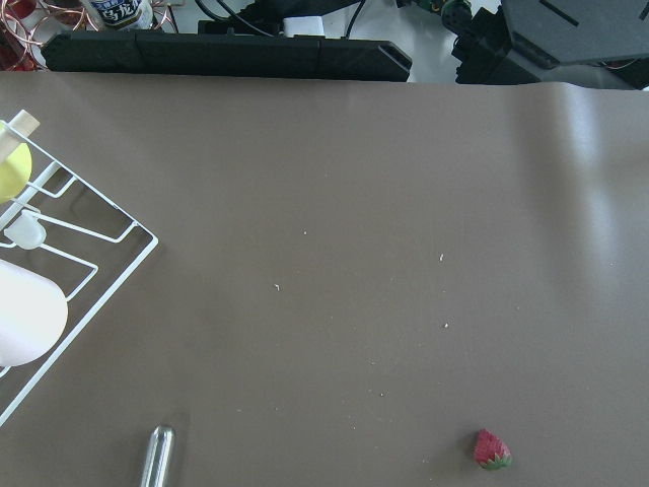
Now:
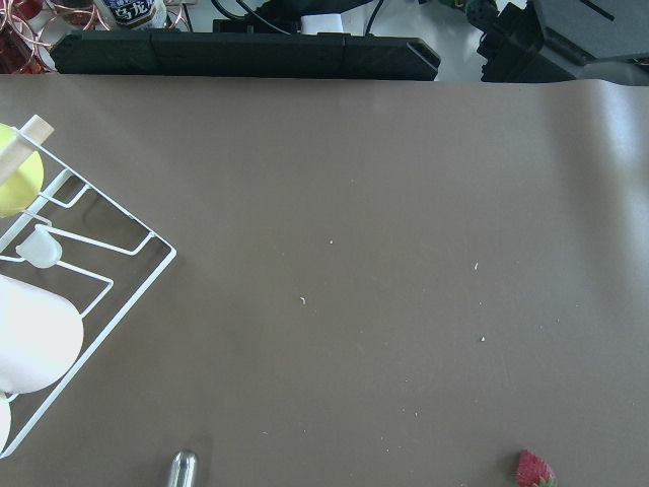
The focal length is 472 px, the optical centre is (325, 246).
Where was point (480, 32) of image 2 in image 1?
[454, 36]
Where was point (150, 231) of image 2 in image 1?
[133, 221]
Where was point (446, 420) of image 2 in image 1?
[410, 400]
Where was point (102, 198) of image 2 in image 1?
[88, 189]
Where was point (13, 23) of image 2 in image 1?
[6, 22]
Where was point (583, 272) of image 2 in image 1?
[543, 264]
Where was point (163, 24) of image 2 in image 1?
[149, 25]
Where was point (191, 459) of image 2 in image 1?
[168, 432]
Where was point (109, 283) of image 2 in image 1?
[93, 269]
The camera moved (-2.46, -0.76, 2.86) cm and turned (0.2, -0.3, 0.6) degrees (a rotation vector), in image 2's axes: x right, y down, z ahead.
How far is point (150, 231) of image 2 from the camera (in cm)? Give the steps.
In image 1: (133, 221)
Lens distortion: small
Without the rotation = (133, 221) rotated by (-0.2, 0.3, -0.6) degrees = (136, 225)
Parallax in x = 136 - 150 = -14 px
Pixels from centre = 136 - 325 = -189 px
Depth = (focal length * move right - pixels from centre * move ahead) / parallax = (472 * (-2.46) - (-189) * 2.86) / (-14) = (-1161.12 - (-540.54)) / (-14) = -620.58 / (-14) = 44.3 cm
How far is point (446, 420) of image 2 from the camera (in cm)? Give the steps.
In image 1: (410, 400)
Lens distortion: small
Without the rotation = (410, 400) rotated by (-0.2, 0.3, -0.6) degrees = (414, 401)
Parallax in x = 414 - 446 = -32 px
Pixels from centre = 414 - 325 = 89 px
Depth = (focal length * move right - pixels from centre * move ahead) / parallax = (472 * (-2.46) - 89 * 2.86) / (-32) = (-1161.12 - 254.54) / (-32) = -1415.66 / (-32) = 44.2 cm
